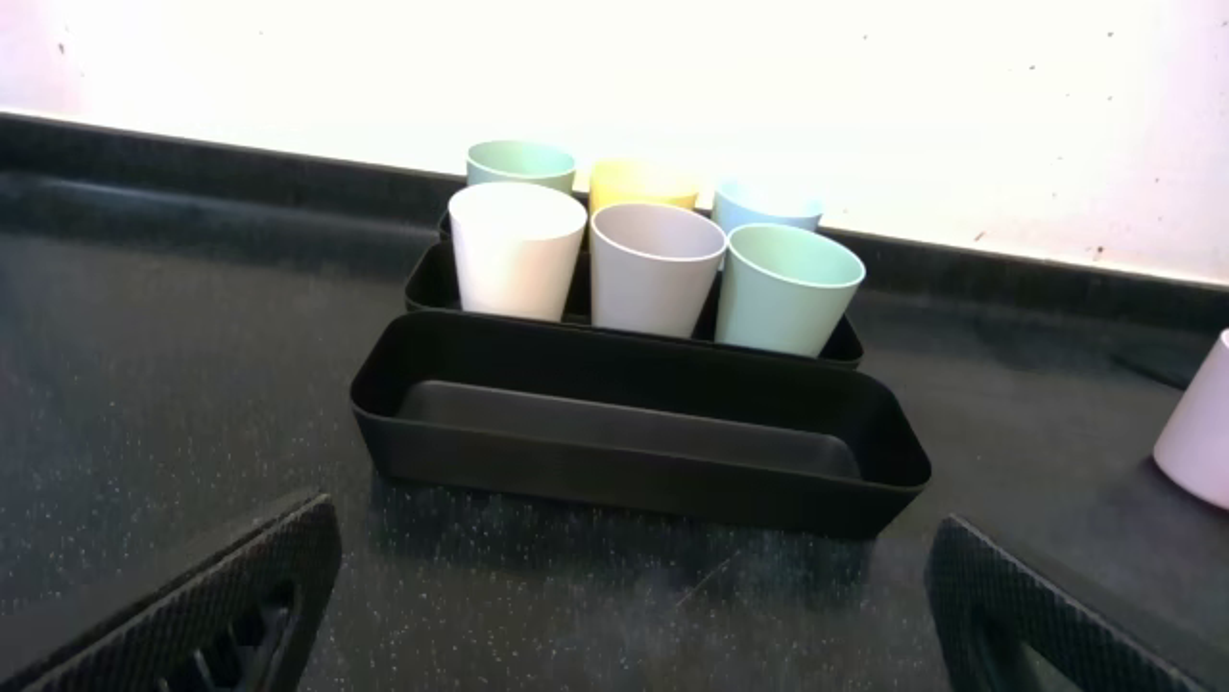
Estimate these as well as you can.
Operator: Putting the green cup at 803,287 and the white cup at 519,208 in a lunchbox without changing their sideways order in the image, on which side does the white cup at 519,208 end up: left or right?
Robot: left
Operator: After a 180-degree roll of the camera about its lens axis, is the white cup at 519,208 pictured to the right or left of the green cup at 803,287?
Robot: right
